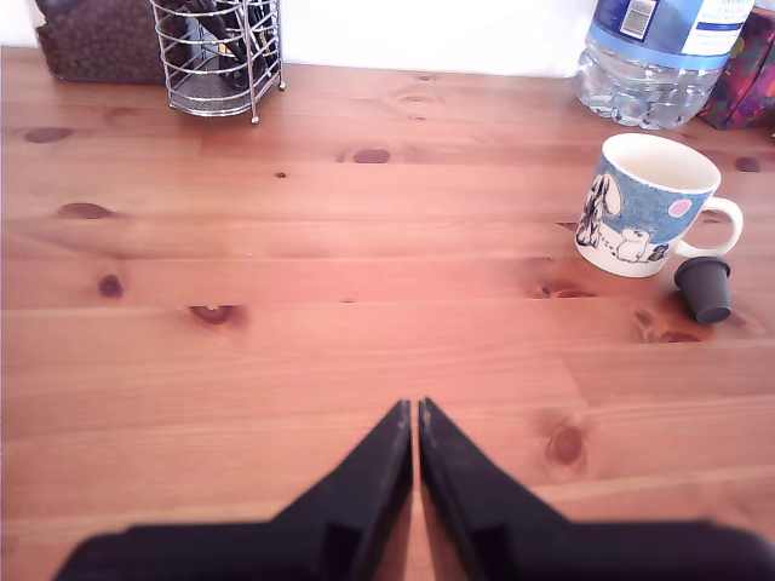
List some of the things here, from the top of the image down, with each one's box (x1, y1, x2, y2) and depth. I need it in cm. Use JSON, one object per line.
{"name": "clear plastic water bottle", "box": [576, 0, 754, 130], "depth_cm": 57.5}
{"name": "metal wire basket", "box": [150, 0, 286, 123], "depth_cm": 54.7}
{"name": "bag of coffee beans", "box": [35, 0, 190, 84], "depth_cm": 52.6}
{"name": "dark patterned box", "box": [699, 8, 775, 128], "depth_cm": 62.3}
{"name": "blue and white mug", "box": [575, 133, 744, 277], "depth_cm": 37.3}

